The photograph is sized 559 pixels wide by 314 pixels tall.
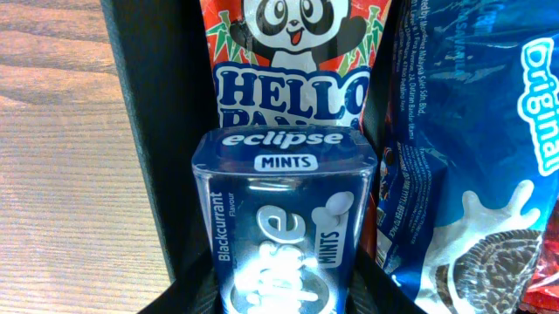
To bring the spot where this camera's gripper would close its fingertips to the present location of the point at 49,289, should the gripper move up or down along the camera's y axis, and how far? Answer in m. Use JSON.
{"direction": "down", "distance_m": 0.065}

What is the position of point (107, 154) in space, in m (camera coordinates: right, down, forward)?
(-0.099, -0.002, 0.161)

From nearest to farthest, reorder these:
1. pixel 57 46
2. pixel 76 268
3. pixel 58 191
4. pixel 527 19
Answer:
pixel 527 19
pixel 57 46
pixel 58 191
pixel 76 268

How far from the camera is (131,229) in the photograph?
181mm

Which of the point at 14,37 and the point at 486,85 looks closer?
the point at 486,85

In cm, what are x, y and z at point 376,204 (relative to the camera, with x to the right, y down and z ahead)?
(3.3, 1.7, 10.0)

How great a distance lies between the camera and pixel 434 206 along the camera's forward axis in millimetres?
78

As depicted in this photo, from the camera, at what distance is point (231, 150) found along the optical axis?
64 mm

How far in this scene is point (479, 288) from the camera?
7.6 centimetres

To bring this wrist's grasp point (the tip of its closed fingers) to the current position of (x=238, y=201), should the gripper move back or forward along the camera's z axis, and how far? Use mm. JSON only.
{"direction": "back", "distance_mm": 34}

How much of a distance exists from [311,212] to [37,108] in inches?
6.79

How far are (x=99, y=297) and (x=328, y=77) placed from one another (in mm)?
237

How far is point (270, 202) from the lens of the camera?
0.199ft

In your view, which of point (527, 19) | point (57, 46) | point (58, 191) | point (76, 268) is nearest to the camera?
point (527, 19)

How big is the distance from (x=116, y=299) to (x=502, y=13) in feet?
0.87

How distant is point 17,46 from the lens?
0.14 metres

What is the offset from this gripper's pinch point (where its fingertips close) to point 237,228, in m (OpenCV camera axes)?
(-0.009, -0.018, -0.031)

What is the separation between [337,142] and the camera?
65 mm

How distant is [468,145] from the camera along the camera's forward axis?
0.07 m

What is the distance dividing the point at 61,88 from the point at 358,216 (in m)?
0.17

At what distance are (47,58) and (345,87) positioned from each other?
155 mm

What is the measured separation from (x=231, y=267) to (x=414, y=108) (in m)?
0.07

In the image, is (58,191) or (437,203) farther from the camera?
(58,191)

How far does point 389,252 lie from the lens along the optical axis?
0.09m

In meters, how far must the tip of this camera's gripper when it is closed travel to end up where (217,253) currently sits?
0.03

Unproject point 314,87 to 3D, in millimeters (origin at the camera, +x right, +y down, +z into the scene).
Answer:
(9, -18, 75)

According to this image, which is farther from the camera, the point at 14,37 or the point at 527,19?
the point at 14,37
